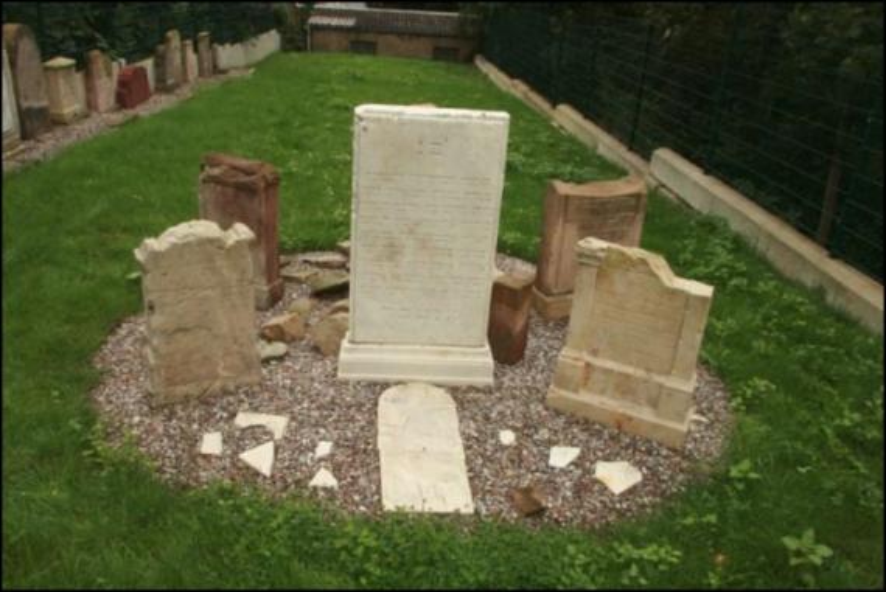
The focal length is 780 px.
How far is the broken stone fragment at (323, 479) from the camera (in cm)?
395.5
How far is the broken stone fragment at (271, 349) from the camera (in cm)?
506.4
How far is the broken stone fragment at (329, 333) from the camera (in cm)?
515.6
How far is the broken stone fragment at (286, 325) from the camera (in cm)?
527.0
